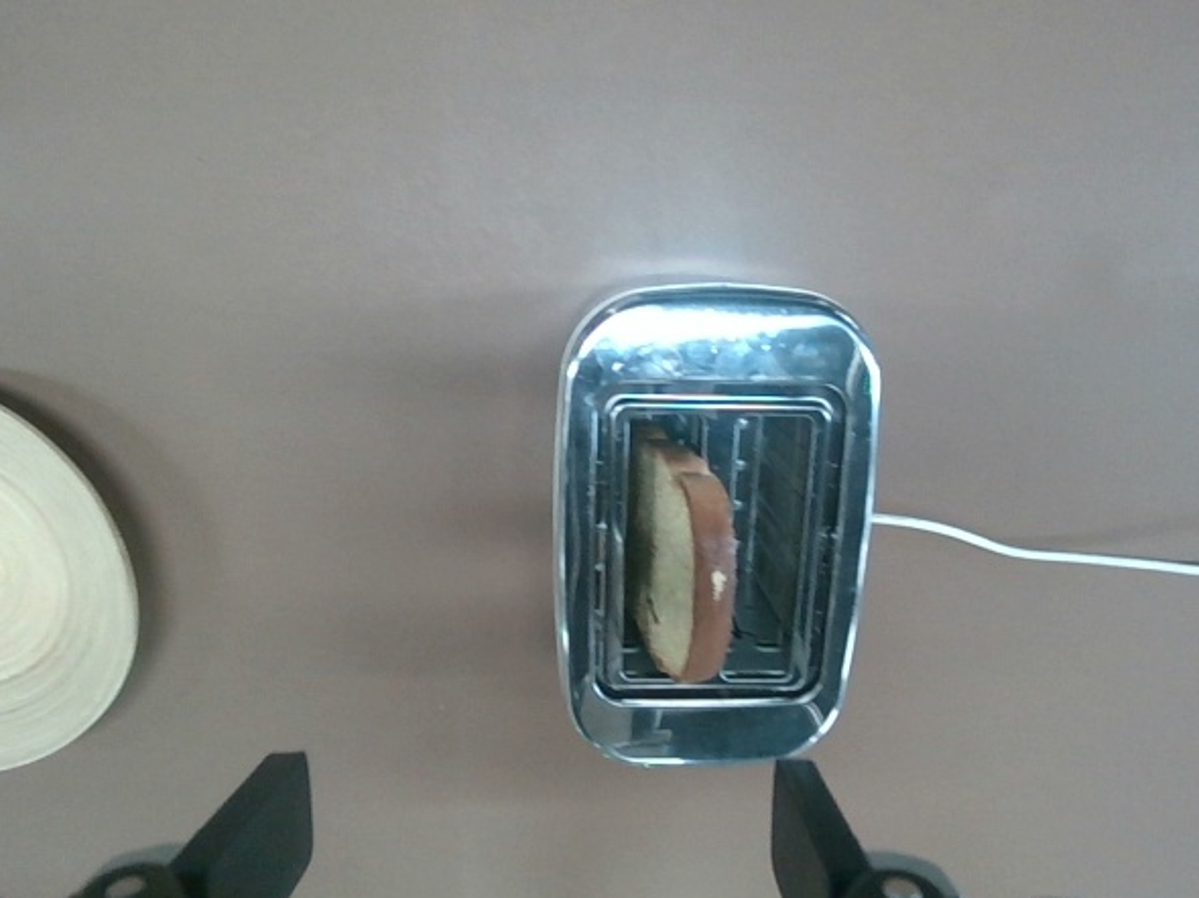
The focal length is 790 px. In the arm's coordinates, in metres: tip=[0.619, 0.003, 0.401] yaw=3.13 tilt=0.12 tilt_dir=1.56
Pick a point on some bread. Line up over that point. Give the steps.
Bread: pixel (681, 549)
Spot straight below the gripper: (575, 503)
Error right in the picture ~ 0.047 m
Error up in the picture ~ -0.012 m
Picture right, in the arm's axes = (cos(yaw), sin(yaw)) = (cos(3.13), sin(3.13)) = (-1.000, 0.012)
Picture up, in the arm's axes = (-sin(yaw), cos(yaw)) = (-0.012, -1.000)
Move = error right * picture right + error up * picture up = 0.047 * (-1.000, 0.012) + (-0.012) * (-0.012, -1.000) = (-0.047, 0.013) m
Goal = tip + move = (0.619, 0.003) + (-0.047, 0.013) = (0.572, 0.016) m
Length of the move = sqrt((-0.047)**2 + 0.013**2) = 0.049 m
Already lined up (within 0.02 m)? 0.049 >= 0.02, so no
